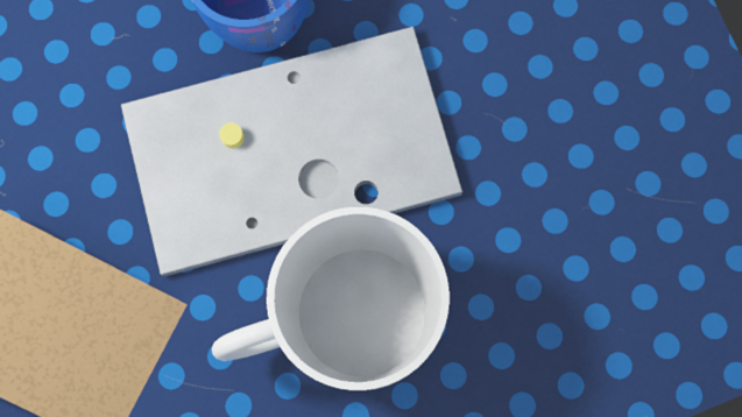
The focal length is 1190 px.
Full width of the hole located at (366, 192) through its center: 14 millimetres
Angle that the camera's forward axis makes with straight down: 10°
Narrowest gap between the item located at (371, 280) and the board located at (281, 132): 10 millimetres
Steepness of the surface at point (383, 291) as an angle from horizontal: 0°
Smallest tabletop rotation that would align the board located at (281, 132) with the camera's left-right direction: 15°
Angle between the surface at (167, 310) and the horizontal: 18°
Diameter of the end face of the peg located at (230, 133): 12 millimetres
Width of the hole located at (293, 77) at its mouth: 7 millimetres
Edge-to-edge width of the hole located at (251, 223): 7 millimetres
